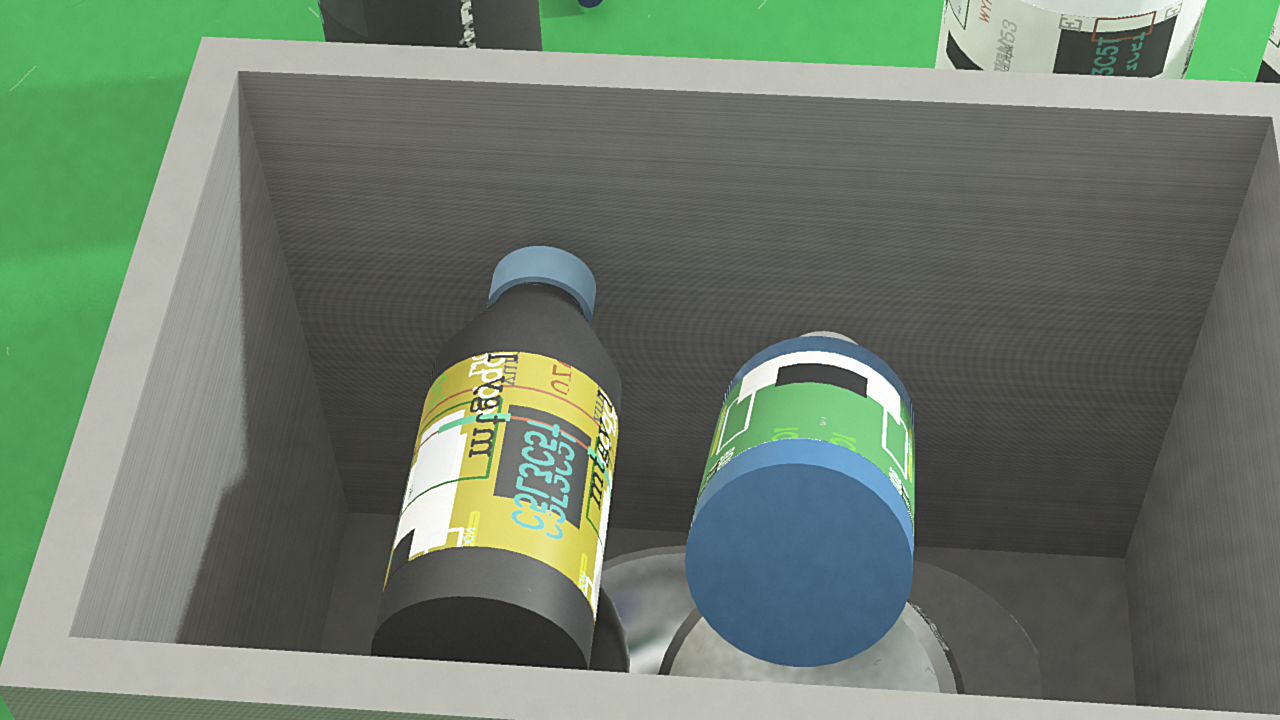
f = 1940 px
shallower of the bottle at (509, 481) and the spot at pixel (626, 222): The bottle at (509, 481).
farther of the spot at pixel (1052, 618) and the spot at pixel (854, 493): The spot at pixel (1052, 618).
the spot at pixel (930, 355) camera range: 60 centimeters.
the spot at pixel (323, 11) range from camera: 74 centimeters.
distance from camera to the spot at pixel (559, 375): 50 centimeters.
